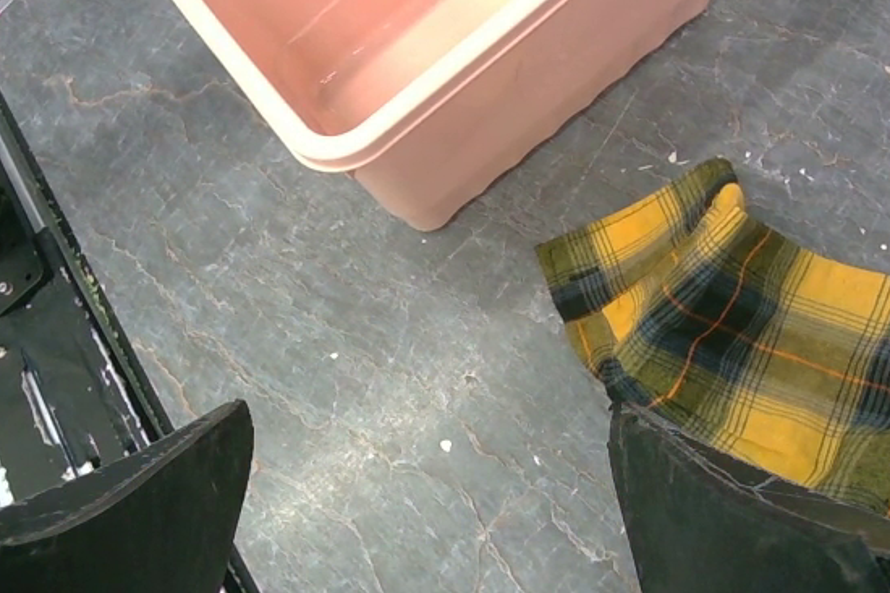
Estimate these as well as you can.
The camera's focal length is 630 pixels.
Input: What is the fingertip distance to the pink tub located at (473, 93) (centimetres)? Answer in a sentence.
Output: The pink tub located at (473, 93) lies roughly 20.9 cm from the fingertips.
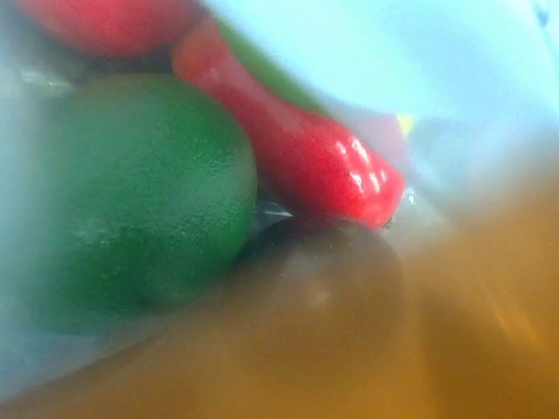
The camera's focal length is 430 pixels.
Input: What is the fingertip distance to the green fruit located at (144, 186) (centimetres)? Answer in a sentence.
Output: The green fruit located at (144, 186) lies roughly 7.1 cm from the fingertips.
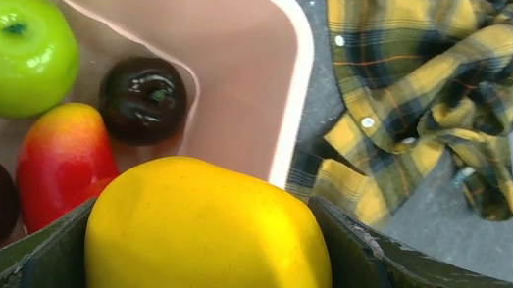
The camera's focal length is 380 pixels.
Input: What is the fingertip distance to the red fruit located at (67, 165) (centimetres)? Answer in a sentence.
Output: The red fruit located at (67, 165) lies roughly 10.4 cm from the fingertips.
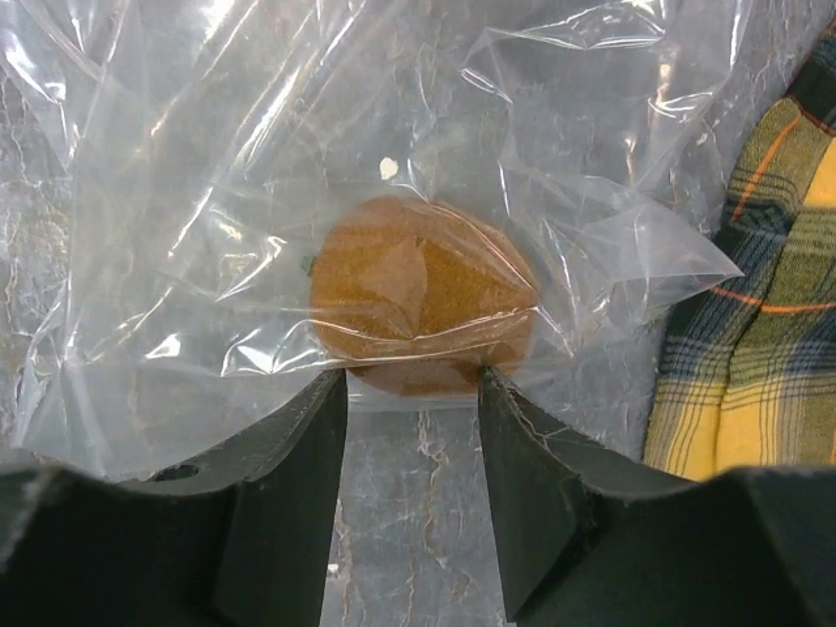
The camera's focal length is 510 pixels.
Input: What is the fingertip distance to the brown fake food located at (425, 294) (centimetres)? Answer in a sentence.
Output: The brown fake food located at (425, 294) lies roughly 2.4 cm from the fingertips.
